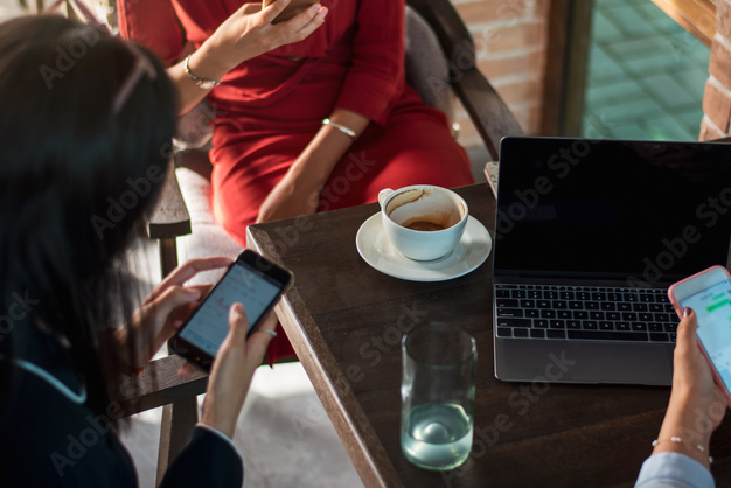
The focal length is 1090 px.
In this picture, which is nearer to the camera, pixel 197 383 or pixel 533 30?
pixel 197 383

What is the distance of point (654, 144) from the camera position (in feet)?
4.79

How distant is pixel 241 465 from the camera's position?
1325 millimetres

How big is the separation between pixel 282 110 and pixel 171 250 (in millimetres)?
377

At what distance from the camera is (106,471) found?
1137 mm

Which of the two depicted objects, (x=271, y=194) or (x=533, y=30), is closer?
(x=271, y=194)

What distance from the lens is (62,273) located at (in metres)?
1.12

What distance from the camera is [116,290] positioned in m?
1.23

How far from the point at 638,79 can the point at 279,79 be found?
3.44 feet

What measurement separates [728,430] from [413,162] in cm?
100

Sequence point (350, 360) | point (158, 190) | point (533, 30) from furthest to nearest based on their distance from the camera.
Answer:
point (533, 30) → point (350, 360) → point (158, 190)

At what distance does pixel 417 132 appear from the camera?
227 centimetres

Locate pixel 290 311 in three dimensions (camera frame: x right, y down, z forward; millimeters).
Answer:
(-107, 95, 1563)

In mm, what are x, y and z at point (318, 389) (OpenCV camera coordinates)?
(-64, 198, 1499)

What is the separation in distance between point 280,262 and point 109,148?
59 cm

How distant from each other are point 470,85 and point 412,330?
107cm

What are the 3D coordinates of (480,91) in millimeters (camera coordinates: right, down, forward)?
(242, -321, 2281)

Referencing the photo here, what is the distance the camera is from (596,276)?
5.17ft

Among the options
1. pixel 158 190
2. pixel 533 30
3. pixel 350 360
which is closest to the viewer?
pixel 158 190

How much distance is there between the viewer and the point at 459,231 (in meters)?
1.61

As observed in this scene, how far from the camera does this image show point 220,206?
224cm

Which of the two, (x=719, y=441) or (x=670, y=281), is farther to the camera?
(x=670, y=281)

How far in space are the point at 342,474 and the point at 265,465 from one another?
167mm
